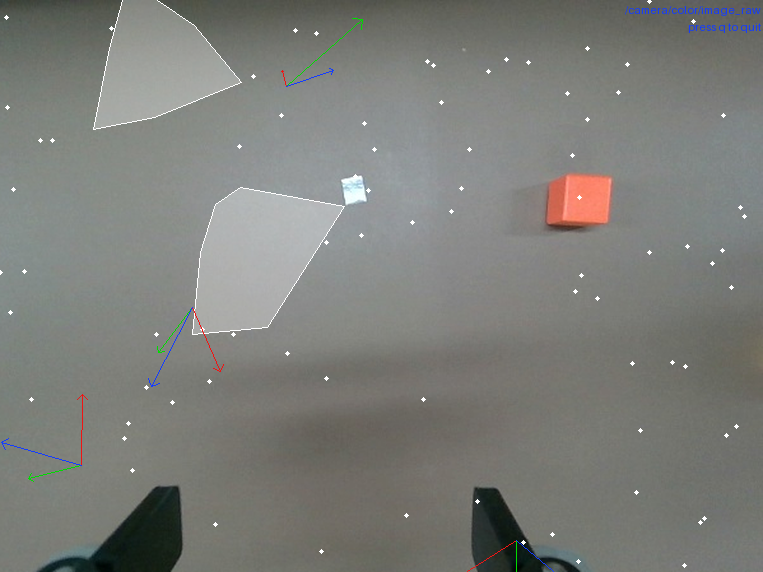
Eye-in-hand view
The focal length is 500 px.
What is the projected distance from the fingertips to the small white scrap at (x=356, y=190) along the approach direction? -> roughly 41 centimeters
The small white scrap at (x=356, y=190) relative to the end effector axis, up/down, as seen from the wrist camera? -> up by 16 centimeters
